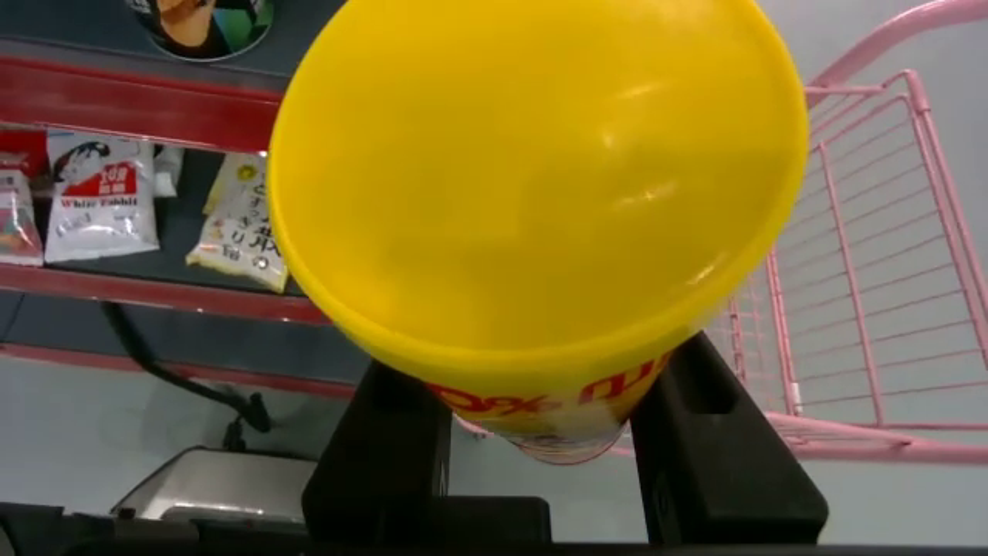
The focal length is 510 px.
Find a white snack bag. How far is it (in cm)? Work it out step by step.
Pixel: (101, 224)
Endpoints: (53, 196), (151, 198)
Size in the image = sqrt((151 - 53)^2 + (198 - 196)^2) = 98 px
Physical size: about 11.6 cm
Depth = focal length * physical size / size in the image = 510 * 11.6 / 98 = 60.4 cm
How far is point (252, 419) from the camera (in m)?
1.036
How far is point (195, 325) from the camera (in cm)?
102.8
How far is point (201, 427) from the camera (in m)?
1.068
